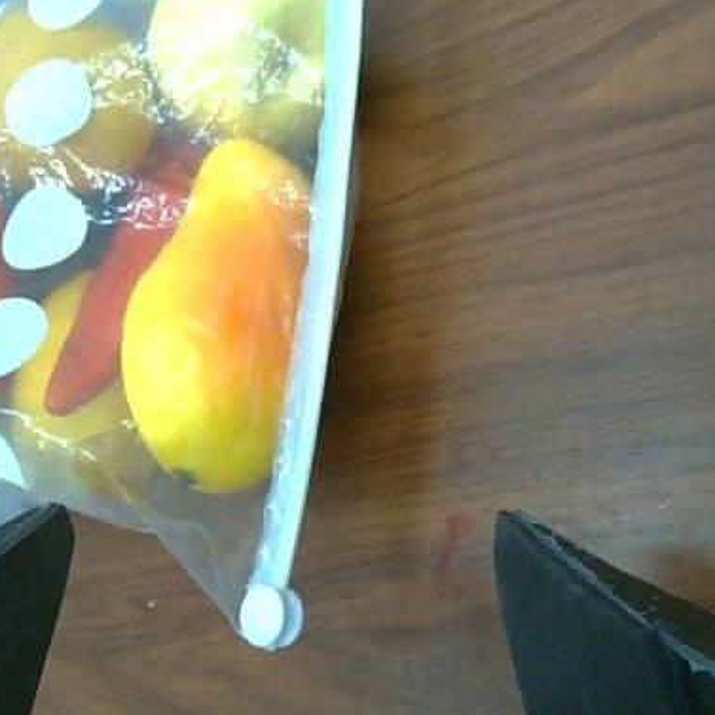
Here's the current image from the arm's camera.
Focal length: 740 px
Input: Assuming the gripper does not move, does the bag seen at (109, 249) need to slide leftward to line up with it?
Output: no
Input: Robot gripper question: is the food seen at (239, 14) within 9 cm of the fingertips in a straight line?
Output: no
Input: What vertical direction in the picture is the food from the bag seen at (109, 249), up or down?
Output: up
